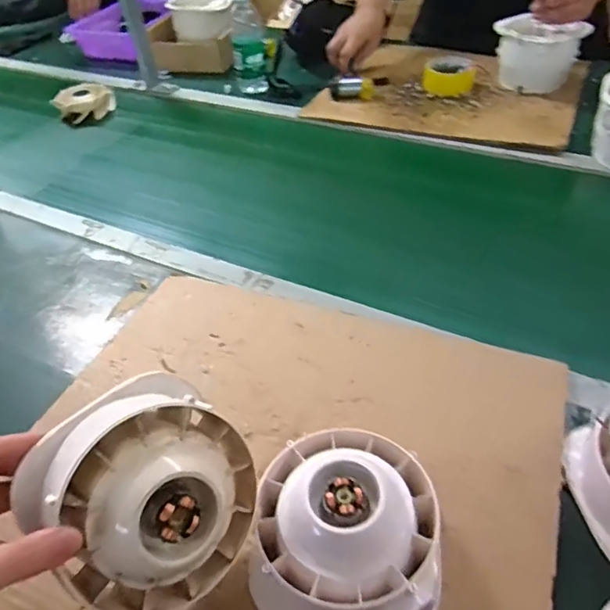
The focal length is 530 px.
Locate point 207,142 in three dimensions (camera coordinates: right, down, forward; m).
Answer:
(-0.183, -0.305, 0.995)

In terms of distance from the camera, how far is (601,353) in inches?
29.21

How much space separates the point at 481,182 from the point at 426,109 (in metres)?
0.172

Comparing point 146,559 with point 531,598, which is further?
point 531,598

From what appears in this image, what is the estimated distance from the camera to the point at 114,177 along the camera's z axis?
0.933 meters

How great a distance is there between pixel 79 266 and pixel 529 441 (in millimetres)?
569

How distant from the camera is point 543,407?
0.459 metres

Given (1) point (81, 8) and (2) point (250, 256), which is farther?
(1) point (81, 8)

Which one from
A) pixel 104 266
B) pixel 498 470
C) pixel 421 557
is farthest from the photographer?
pixel 104 266

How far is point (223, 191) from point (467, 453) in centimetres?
66.7

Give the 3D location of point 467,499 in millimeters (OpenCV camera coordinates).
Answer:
(127, 153, 416)

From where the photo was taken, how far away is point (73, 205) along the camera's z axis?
867 millimetres

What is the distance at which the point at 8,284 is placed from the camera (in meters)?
0.668

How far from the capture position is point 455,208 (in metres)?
0.908

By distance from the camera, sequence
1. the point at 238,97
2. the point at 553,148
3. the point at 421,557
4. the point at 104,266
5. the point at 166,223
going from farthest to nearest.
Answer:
the point at 238,97 → the point at 166,223 → the point at 553,148 → the point at 104,266 → the point at 421,557

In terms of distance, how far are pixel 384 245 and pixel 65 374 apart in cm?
56.6

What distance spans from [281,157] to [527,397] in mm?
643

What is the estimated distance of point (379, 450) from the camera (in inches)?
16.05

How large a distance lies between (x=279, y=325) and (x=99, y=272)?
0.269 metres

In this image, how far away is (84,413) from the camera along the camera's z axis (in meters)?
0.344

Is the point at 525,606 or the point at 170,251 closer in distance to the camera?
the point at 525,606

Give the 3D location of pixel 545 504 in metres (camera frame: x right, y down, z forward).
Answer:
(0.184, 0.152, 0.405)

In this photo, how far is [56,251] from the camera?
720mm
